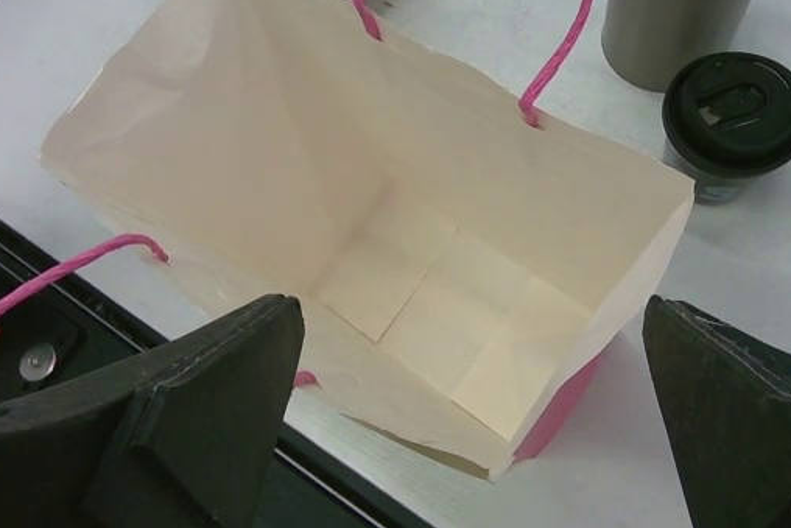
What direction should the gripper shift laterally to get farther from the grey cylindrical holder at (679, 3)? Left
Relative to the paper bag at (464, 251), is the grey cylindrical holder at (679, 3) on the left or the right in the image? Right
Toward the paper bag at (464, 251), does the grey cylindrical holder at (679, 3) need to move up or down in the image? Down
